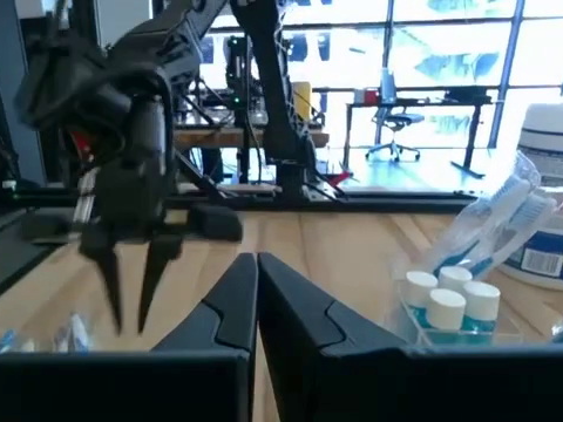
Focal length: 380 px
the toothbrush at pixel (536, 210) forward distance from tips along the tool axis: 13.7cm
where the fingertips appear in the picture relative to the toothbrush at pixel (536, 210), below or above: below
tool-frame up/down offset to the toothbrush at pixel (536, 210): down: 3.3cm
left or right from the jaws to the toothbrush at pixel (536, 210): right
